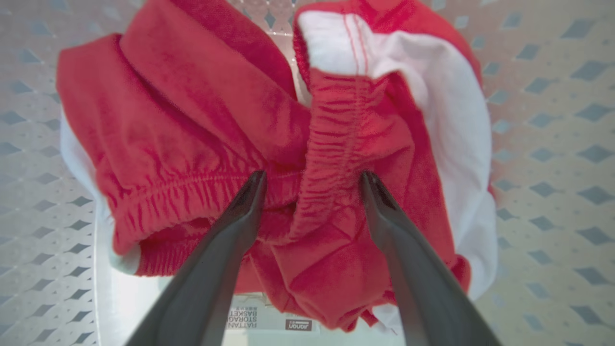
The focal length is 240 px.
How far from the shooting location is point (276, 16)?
0.15 meters

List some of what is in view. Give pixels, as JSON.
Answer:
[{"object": "label", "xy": [269, 319]}, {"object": "clothing", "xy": [201, 125]}]

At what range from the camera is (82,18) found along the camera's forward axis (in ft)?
0.45
